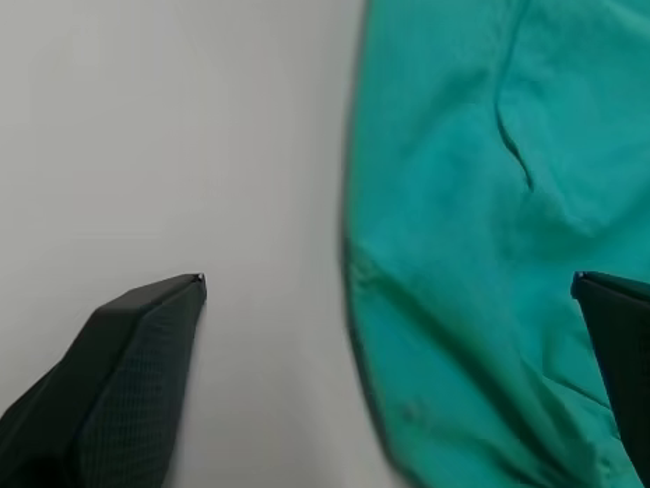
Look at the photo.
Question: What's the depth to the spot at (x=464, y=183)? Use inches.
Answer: 4.8 in.

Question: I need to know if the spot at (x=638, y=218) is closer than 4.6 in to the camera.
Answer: No.

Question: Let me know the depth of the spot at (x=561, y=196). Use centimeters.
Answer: 13.2 cm.

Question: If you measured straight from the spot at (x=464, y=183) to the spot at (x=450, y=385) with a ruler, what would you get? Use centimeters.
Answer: 4.3 cm.

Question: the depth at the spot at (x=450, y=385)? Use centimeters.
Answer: 11.0 cm.

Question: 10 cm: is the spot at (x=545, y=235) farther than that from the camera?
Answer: Yes.

